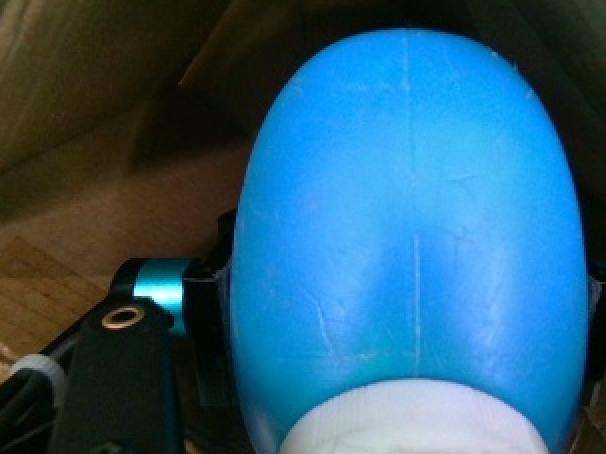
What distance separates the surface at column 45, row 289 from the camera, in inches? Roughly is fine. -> I'd estimate 3 in.
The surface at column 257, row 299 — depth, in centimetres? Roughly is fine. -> Looks like 7 cm.
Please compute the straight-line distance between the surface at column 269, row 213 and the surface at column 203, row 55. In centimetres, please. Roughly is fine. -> Roughly 16 cm in a straight line.
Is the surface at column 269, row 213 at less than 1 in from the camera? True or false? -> False
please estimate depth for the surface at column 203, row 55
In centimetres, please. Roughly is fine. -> 20 cm.
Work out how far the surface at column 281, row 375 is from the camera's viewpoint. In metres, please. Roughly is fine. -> 0.07 m.
